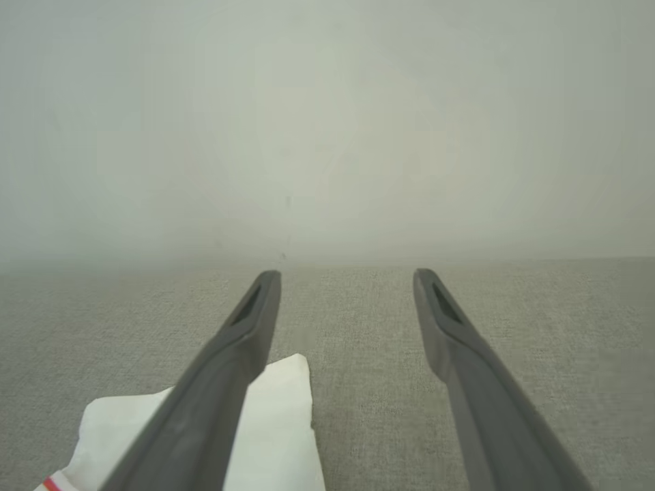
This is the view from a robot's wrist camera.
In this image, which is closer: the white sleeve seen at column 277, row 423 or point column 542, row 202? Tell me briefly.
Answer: Should be the white sleeve seen at column 277, row 423.
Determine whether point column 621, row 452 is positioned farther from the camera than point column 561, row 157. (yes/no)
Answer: No.
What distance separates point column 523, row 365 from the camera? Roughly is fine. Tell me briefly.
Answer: The depth is 189 mm.
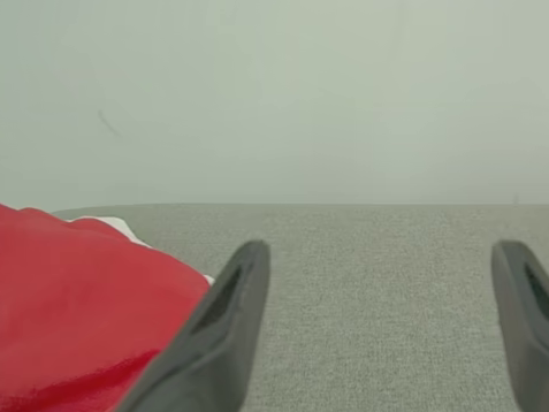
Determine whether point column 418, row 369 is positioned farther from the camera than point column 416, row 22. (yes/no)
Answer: No.
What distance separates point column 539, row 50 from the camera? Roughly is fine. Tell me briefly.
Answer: The depth is 524 mm.
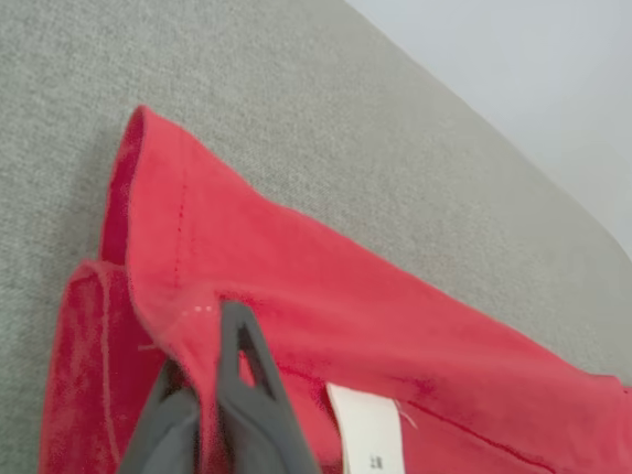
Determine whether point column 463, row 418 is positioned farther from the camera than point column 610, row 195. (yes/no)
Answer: No.
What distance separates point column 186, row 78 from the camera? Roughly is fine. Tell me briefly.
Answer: The depth is 173 mm.
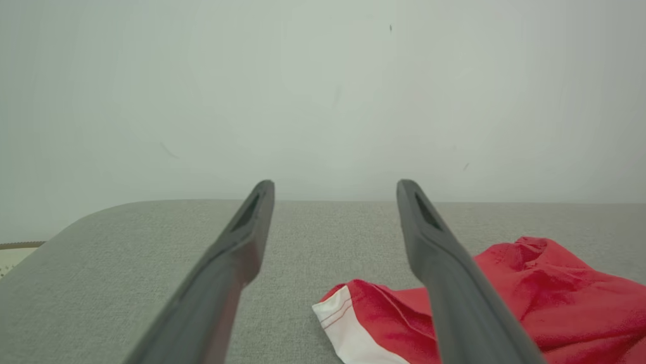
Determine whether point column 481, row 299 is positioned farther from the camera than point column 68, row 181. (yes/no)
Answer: No.
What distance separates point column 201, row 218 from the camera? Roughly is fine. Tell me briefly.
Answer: The depth is 384 mm.
